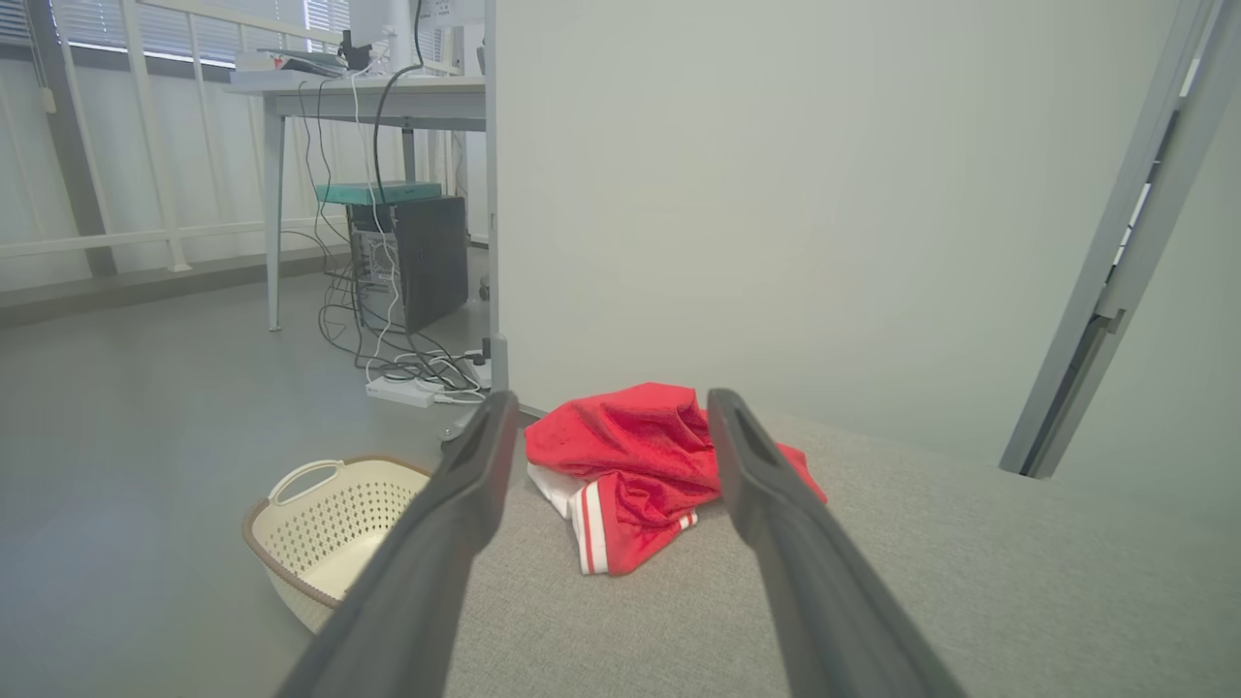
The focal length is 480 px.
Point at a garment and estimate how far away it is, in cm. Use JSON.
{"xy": [618, 447], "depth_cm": 35.4}
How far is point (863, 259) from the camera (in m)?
0.712
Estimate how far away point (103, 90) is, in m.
1.658
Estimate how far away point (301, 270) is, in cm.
232.3
